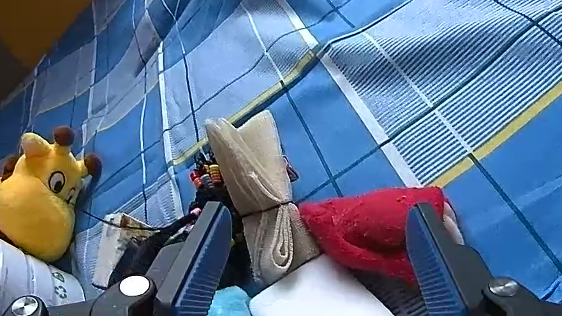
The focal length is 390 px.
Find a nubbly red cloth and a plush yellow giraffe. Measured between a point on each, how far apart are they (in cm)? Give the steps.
Nubbly red cloth: at (360, 230), depth ~ 18.4 cm
Plush yellow giraffe: at (27, 204), depth ~ 29.9 cm
Difference across the image ~ 30.9 cm
Depth difference = 29.9 - 18.4 = 11.5 cm
Straight-line distance = sqrt(difference across the image**2 + depth difference**2) = sqrt(30.9**2 + 11.5**2) = 33.0 cm
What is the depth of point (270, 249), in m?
0.20
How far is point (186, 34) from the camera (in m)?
0.47
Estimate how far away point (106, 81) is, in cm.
56.8
